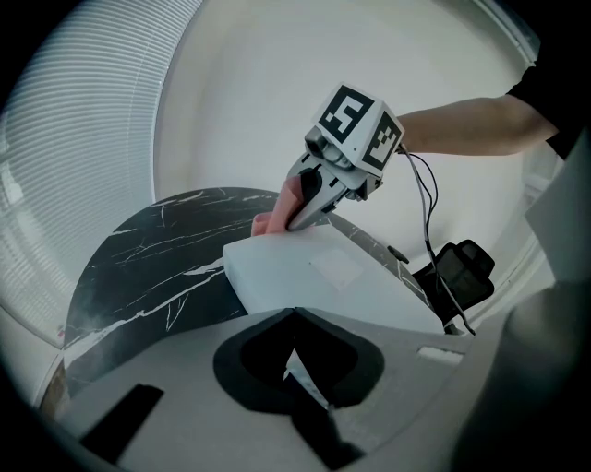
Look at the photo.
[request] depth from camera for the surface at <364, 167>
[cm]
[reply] 12.1
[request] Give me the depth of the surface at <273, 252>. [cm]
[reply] 17.3
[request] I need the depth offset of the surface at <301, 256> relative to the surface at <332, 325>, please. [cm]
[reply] 11.1
